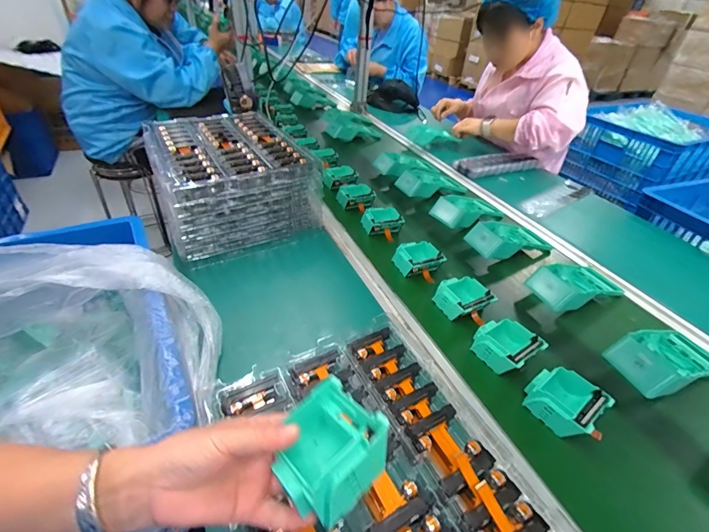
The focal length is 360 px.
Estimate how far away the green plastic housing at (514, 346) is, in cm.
53.4
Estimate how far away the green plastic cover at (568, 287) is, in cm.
66.2
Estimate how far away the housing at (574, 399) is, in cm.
46.8
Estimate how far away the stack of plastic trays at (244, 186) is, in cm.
77.9
